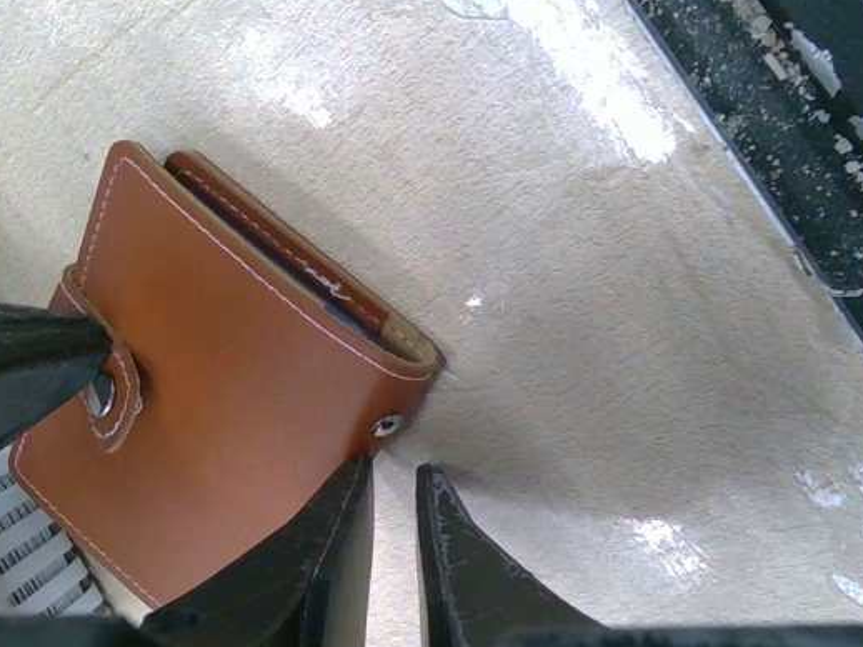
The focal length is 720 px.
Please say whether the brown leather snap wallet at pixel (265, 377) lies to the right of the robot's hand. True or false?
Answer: False.
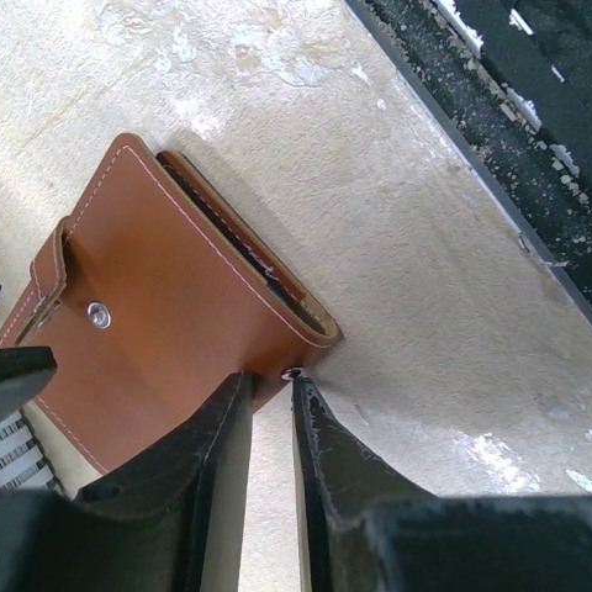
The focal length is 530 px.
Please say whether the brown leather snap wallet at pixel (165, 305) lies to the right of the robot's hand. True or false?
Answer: False.
